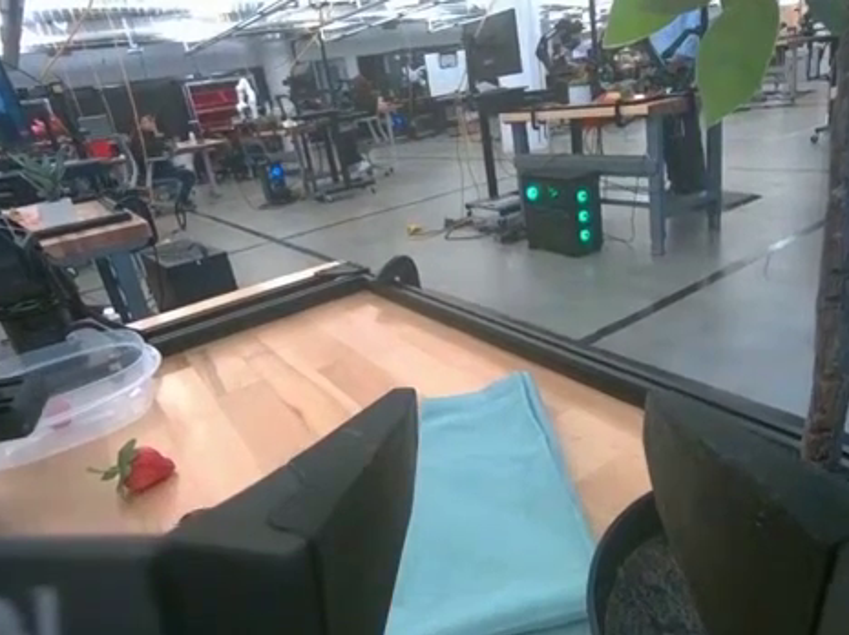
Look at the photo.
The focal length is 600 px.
Measure the gap from the fingertips to the teal cloth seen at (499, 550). Answer in a sentence.
The gap between the jaw tips and the teal cloth is about 23.5 cm.
Give me the in-plane correction for aiming the gripper at the strawberry seen at (141, 468). Answer in a sentence.
The gripper is lined up with the strawberry seen at (141, 468) once it moves 26.7 cm left and 20.0 cm down.
Please estimate how far the strawberry seen at (141, 468) lies ahead of the gripper tips along its pointing axis. Answer in a sentence.
In the pointing direction, the distance still to close between the jaws and the strawberry seen at (141, 468) is 28.4 cm.
